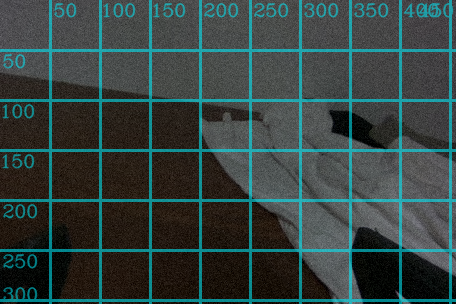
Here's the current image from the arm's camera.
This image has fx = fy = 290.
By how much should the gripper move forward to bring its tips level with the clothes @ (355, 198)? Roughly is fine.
Looks like 188 mm.
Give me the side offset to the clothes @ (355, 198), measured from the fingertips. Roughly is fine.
From here, 157 mm to the right.
